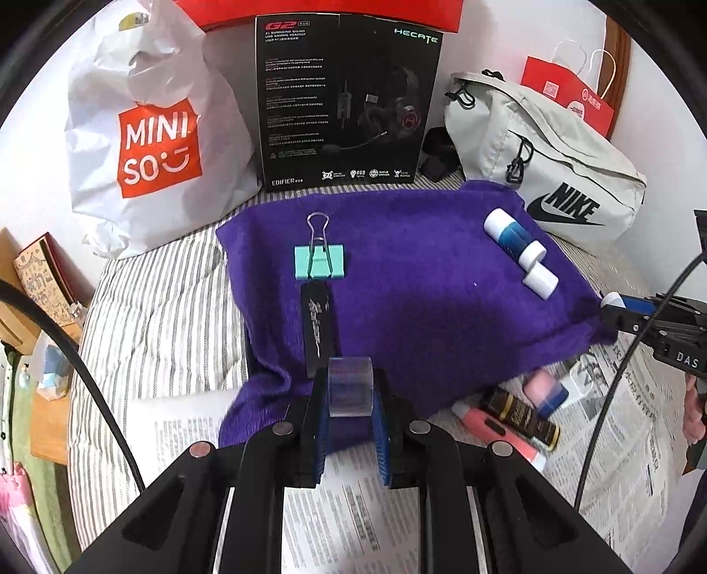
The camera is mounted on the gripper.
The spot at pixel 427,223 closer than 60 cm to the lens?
Yep
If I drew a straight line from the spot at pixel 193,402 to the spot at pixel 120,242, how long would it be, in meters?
Best guess: 0.214 m.
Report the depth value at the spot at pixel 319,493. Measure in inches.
Maybe 5.4 in.
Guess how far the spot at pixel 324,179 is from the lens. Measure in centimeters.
Its depth is about 32.6 cm.
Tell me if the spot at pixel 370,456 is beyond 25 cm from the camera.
Nope
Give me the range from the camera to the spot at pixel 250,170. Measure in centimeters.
Approximately 28.7 cm.
